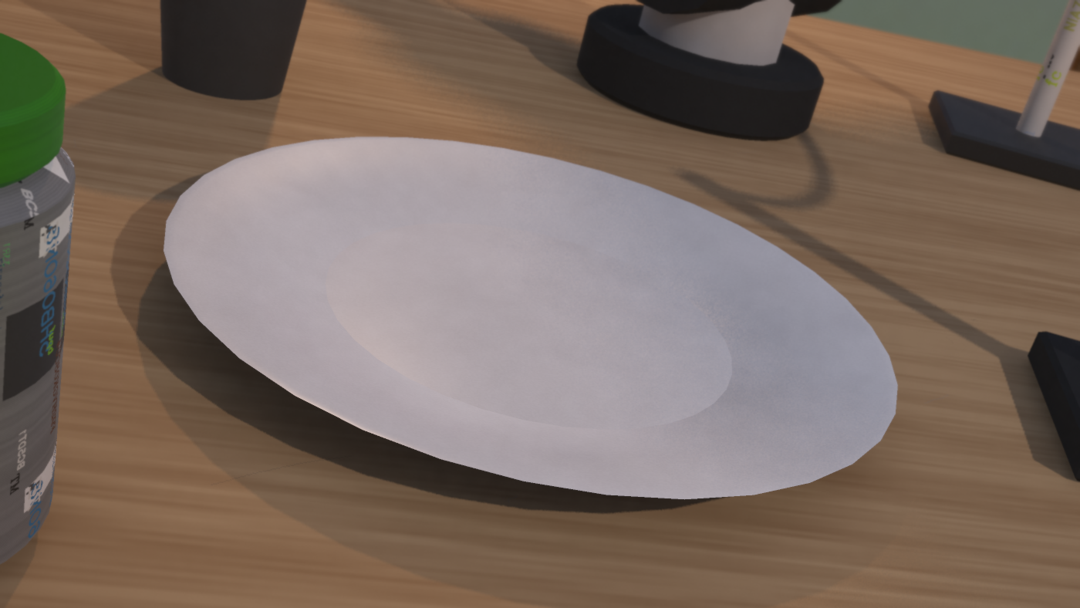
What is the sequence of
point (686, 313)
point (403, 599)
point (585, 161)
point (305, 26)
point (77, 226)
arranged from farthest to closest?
point (305, 26), point (585, 161), point (686, 313), point (77, 226), point (403, 599)

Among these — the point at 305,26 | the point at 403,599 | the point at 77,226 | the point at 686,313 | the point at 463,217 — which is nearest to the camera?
the point at 403,599

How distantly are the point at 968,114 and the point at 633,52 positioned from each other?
259mm

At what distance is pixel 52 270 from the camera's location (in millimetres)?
246

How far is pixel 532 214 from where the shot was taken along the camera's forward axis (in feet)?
1.649

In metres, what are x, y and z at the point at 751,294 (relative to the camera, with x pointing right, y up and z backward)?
(0.080, 0.004, -0.473)

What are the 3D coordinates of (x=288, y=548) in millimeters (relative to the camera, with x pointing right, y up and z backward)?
(-60, -58, -298)

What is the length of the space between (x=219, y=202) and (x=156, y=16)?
0.266 metres

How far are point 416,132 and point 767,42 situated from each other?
23.0 cm

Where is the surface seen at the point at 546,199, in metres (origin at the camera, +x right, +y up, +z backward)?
(0.003, 0.043, -0.512)

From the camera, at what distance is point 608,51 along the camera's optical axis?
27.37 inches

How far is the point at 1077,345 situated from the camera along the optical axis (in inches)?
19.33

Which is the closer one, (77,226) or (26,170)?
(26,170)

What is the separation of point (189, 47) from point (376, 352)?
0.236 metres

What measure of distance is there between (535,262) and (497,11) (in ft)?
1.311

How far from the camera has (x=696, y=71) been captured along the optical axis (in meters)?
0.670

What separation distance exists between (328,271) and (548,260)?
0.297ft

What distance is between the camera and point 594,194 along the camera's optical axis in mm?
521

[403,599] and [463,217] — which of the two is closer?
[403,599]

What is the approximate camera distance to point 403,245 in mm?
456

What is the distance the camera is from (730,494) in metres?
0.330

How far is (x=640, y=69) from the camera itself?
681 mm

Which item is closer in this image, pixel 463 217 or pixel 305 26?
pixel 463 217
